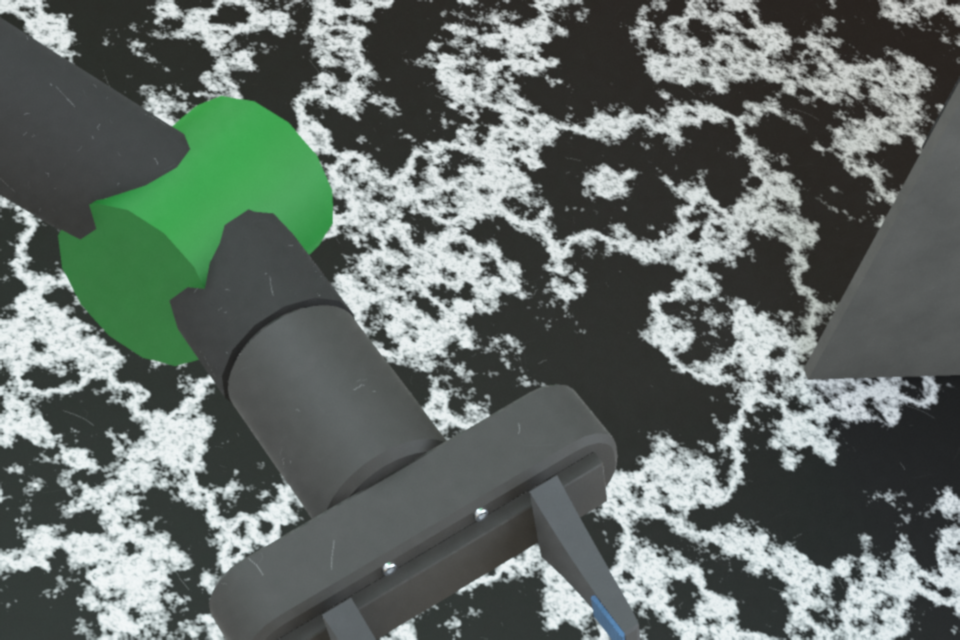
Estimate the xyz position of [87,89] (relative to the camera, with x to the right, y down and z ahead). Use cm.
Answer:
(-13.6, -8.0, 75.9)

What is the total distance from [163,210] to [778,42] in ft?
6.069

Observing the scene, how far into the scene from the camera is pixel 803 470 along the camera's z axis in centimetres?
211.0

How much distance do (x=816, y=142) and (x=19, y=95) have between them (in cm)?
176.9

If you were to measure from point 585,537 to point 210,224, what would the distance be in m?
0.177

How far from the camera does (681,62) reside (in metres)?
2.460

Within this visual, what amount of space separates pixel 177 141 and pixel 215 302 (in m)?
0.065

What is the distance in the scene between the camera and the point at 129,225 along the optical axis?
29.65 inches

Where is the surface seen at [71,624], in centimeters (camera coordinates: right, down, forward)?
(-33.9, 25.3, 181.5)

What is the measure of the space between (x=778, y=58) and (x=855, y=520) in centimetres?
64.6

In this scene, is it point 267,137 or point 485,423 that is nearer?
point 485,423

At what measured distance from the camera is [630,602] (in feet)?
6.435

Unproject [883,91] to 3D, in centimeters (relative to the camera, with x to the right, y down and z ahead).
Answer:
(46.3, -26.2, 251.0)

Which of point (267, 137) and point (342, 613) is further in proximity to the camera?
point (267, 137)

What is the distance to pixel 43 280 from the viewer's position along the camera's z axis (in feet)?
6.707

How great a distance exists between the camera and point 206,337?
0.749 m

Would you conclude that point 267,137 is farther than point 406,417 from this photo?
Yes

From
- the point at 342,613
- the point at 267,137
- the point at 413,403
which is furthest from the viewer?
the point at 267,137

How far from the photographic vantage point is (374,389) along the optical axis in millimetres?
717

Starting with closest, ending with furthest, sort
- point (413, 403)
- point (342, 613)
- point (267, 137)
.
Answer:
point (342, 613) → point (413, 403) → point (267, 137)

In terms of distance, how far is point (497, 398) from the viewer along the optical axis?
2079 millimetres

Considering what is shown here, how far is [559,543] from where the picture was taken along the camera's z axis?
68.9 cm

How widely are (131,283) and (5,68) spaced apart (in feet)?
0.286
